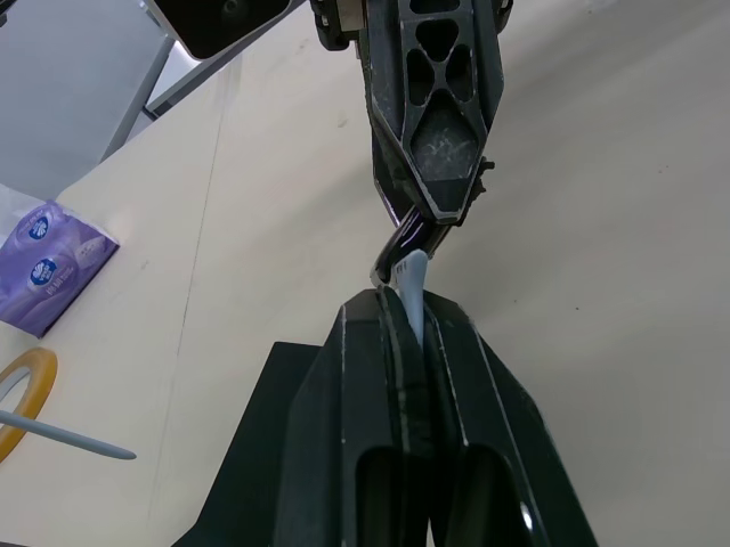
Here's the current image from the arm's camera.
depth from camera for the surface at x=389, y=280 94 mm
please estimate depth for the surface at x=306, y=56 479 mm
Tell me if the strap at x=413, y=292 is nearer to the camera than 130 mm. yes
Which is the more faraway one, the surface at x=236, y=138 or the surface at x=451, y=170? the surface at x=236, y=138
